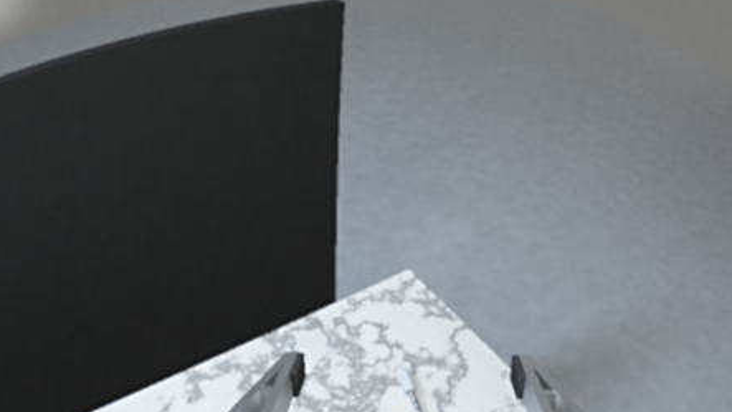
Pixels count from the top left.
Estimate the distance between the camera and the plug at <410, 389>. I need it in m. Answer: 0.471m
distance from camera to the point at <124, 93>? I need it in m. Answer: 0.487m
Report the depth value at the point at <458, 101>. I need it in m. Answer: 2.664m
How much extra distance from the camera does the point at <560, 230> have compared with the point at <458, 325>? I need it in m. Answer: 1.322m
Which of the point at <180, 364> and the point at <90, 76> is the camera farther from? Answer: The point at <180, 364>
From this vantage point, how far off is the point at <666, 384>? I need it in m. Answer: 1.321m
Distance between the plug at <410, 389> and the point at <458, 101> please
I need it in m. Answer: 2.345m
